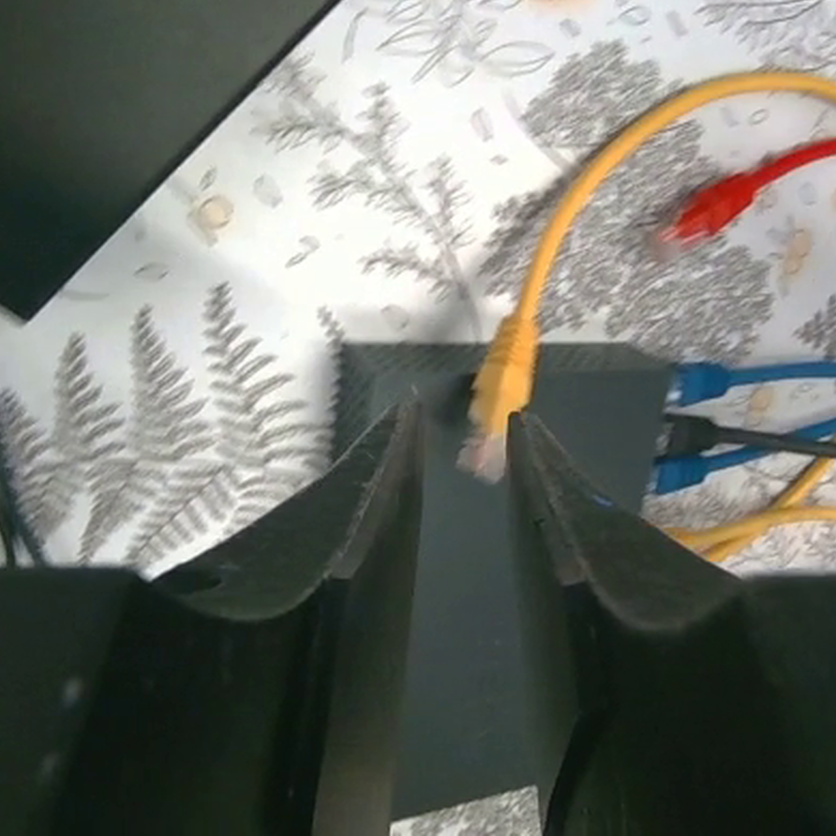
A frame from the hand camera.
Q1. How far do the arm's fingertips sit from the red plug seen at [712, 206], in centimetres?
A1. 15.1 centimetres

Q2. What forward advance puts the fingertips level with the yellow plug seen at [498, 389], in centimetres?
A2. 3.5 centimetres

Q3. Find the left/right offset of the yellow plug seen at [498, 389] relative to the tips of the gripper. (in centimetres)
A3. 0.8 centimetres to the right

